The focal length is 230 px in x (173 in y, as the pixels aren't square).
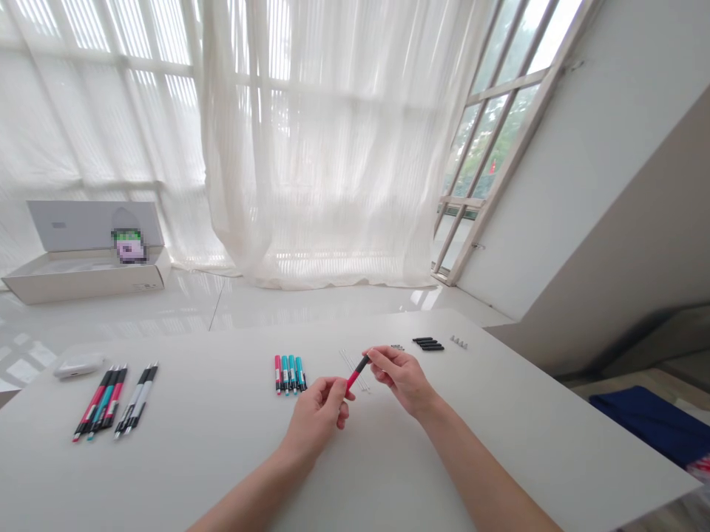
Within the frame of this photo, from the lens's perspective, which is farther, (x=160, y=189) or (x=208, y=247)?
(x=208, y=247)

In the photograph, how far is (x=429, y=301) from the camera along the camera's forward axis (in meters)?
1.177

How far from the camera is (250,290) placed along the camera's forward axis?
1.092 metres

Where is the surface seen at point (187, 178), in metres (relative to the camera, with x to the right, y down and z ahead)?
(-0.589, -0.410, 0.741)

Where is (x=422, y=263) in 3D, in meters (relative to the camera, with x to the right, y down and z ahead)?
(0.288, -0.015, 1.058)

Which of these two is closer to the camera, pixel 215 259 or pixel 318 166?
pixel 318 166

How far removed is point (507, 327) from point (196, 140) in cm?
128.6

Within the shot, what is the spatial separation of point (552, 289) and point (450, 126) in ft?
2.635

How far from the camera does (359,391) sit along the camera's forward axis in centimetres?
40.7

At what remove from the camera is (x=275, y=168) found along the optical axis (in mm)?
781

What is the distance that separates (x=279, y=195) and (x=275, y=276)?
40.4cm

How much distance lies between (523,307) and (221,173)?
3.664ft

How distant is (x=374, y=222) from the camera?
0.995 metres

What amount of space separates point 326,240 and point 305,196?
254 millimetres

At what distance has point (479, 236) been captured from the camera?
0.889 meters

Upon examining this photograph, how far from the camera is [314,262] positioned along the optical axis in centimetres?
96.7

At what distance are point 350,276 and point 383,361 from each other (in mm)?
630

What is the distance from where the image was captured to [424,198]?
1013 mm

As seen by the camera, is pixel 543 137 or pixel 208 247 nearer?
pixel 543 137

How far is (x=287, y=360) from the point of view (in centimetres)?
43.4

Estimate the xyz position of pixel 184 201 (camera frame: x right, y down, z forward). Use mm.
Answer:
(-628, -316, 776)
